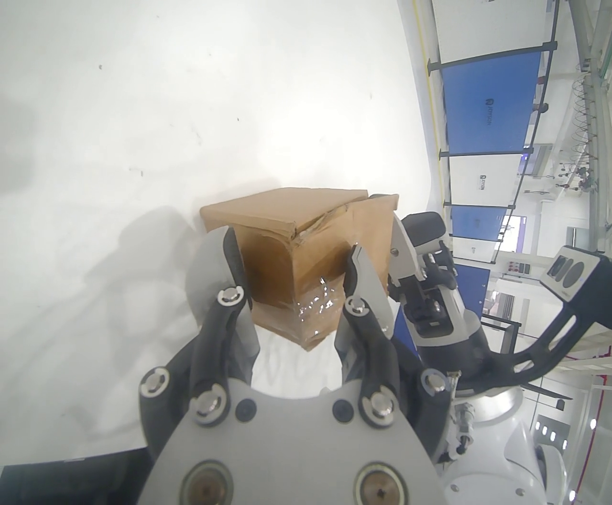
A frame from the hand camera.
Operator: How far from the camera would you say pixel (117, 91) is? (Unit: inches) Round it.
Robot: Its depth is about 4 inches.
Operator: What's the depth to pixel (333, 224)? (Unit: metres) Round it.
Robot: 0.12 metres from the camera.
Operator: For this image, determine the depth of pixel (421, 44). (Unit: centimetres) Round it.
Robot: That's 221 centimetres.
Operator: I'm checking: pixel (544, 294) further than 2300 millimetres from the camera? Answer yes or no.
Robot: Yes
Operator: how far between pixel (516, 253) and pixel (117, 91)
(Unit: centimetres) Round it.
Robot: My estimate is 653 centimetres.
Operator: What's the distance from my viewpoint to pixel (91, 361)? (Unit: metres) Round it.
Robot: Roughly 0.12 metres.
